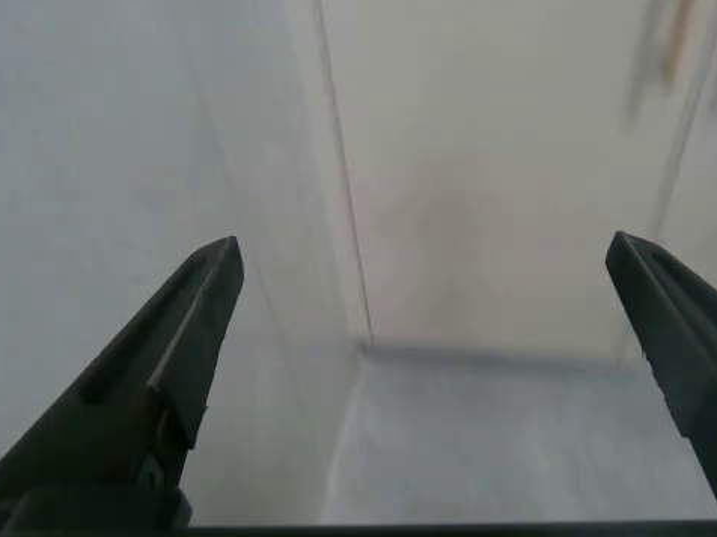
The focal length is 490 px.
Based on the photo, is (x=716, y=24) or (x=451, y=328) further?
(x=451, y=328)

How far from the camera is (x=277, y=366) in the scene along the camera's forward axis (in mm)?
602

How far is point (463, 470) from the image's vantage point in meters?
0.798

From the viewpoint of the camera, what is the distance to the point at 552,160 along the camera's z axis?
59.1cm

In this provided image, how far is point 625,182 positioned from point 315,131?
0.397 m

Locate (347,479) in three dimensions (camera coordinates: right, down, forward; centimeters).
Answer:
(-1.8, 35.2, 81.7)

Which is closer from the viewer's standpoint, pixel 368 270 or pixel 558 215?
pixel 558 215

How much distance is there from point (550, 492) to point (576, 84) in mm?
602

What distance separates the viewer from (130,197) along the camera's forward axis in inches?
13.81

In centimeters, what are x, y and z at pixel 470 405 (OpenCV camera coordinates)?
(20.7, 25.2, 88.8)

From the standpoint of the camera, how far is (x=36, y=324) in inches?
11.26

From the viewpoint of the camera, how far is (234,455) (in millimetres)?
514

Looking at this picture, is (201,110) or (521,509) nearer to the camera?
(201,110)

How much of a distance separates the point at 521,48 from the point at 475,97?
0.071 m

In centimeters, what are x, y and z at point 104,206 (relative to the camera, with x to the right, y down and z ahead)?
(-16.4, -4.0, 33.0)

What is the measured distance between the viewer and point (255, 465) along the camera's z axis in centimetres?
56.2

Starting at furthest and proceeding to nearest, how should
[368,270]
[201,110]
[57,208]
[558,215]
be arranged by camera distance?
[368,270] → [558,215] → [201,110] → [57,208]

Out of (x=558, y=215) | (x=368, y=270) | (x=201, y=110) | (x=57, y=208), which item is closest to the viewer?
(x=57, y=208)

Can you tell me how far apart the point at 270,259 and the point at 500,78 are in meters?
0.331

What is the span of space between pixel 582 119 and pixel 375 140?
0.249 metres

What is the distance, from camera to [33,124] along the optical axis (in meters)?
0.281

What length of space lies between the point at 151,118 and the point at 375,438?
66.9 centimetres

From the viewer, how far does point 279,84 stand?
554mm
